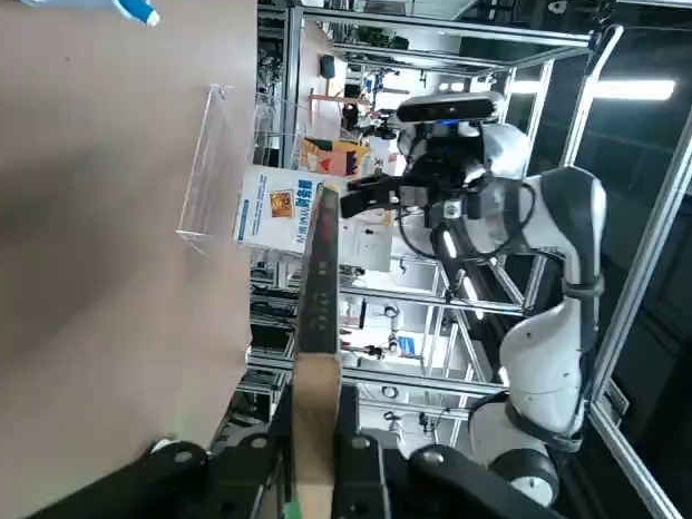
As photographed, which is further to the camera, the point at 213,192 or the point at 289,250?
the point at 213,192

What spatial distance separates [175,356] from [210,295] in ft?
0.642

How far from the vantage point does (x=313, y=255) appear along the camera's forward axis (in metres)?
0.166

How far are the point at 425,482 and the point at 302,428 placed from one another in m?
0.036

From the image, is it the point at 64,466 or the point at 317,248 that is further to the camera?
the point at 64,466

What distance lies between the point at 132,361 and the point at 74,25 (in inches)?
18.40

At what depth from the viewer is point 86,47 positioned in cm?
49.4

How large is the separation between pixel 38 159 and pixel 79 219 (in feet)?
0.307

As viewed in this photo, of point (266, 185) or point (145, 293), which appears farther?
point (266, 185)

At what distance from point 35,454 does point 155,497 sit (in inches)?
20.60

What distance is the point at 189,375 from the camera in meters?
0.939

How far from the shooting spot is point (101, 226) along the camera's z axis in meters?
0.563

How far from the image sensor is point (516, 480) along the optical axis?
0.563m

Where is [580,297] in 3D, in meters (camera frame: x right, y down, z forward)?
(0.305, 0.050, 0.560)

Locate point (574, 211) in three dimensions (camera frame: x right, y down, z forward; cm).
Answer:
(27.1, -5.8, 51.2)

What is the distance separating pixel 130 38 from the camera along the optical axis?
57.8cm

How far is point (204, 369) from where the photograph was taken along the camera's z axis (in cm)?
102.6

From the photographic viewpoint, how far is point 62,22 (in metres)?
0.455

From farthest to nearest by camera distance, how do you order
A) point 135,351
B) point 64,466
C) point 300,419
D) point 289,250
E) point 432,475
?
1. point 289,250
2. point 135,351
3. point 64,466
4. point 300,419
5. point 432,475

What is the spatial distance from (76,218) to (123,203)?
101mm

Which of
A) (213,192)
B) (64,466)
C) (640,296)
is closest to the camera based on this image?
(64,466)

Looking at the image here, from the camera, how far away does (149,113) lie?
2.128 ft

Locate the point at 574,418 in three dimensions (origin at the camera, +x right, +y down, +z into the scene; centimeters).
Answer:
(31.8, 22.2, 59.5)
